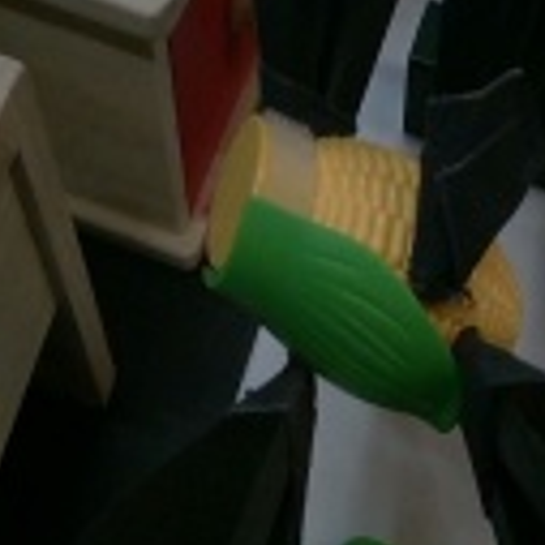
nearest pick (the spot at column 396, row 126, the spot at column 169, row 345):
The spot at column 169, row 345
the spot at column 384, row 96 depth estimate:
0.37 m
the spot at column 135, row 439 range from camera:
0.28 m
